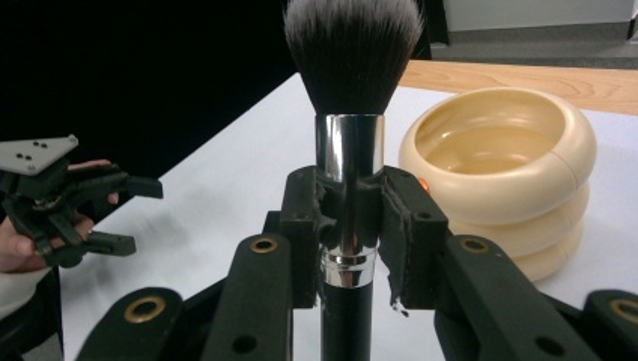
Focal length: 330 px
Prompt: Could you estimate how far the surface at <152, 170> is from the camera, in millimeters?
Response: Depth: 1116 millimeters.

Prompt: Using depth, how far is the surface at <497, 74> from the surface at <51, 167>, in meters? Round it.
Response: About 0.51 meters apart.

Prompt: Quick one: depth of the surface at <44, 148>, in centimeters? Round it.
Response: Maybe 31 centimeters.

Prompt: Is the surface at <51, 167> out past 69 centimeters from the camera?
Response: no

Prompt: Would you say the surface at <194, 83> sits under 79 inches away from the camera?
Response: yes

